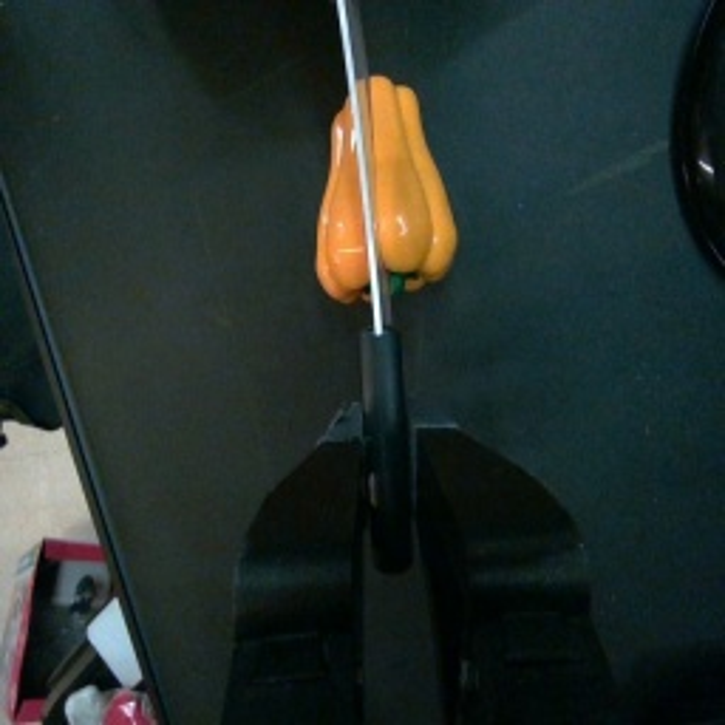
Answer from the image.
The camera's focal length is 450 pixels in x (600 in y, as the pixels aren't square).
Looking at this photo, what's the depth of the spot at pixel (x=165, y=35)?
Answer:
Roughly 215 mm
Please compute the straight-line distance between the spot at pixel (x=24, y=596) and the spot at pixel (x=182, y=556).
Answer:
Roughly 853 mm
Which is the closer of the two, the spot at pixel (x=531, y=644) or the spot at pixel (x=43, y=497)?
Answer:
The spot at pixel (x=531, y=644)
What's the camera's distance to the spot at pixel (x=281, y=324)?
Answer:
Roughly 219 mm
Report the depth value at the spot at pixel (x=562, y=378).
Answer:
Roughly 188 mm
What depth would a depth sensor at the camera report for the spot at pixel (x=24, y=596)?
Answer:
Roughly 855 mm
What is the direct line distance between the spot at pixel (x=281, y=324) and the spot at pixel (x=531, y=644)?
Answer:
Roughly 170 mm
